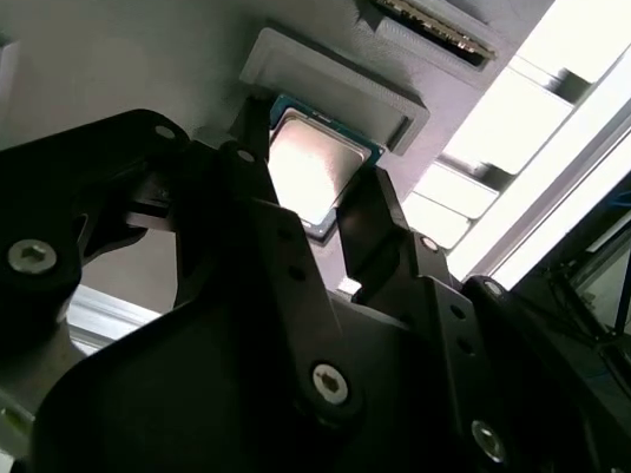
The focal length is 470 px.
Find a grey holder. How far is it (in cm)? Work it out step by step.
Pixel: (380, 112)
Edges: (251, 50), (420, 129)
Span in the image = √((420 − 251)² + (129 − 50)²) = 187 px
Real span ≈ 5.9 cm
Distance = focal length × real span ÷ span in the image = 470 × 5.9 ÷ 187 = 14.8 cm
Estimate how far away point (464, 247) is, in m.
0.195
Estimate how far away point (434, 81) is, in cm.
15.1
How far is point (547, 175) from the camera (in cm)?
17.7
